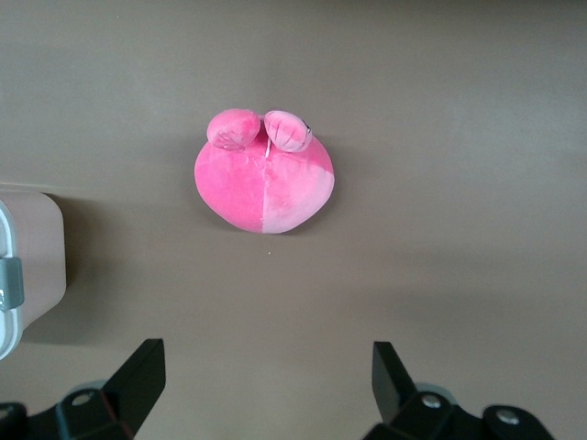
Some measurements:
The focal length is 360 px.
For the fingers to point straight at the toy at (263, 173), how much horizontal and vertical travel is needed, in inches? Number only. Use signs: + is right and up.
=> -0.9, 3.4
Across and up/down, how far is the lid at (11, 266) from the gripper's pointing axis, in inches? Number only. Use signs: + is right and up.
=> -13.4, -1.1
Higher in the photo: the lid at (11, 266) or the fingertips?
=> the lid at (11, 266)
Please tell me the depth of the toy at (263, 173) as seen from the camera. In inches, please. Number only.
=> 16.2
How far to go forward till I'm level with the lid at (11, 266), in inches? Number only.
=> 10.8
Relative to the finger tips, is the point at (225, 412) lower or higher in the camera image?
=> lower
